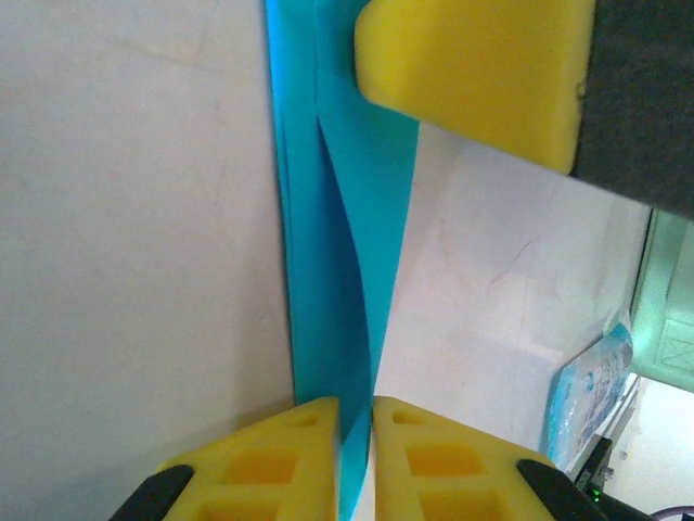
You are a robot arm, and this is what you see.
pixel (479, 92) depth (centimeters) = 6
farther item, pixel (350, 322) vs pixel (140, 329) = pixel (350, 322)
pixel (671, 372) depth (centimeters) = 40
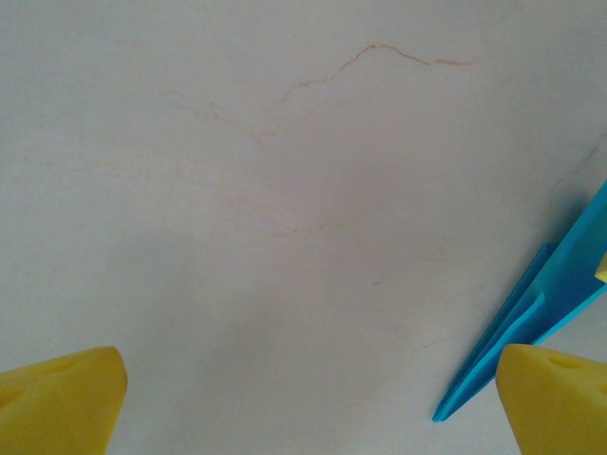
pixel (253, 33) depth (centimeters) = 18
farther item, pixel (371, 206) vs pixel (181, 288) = pixel (371, 206)
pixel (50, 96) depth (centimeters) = 15
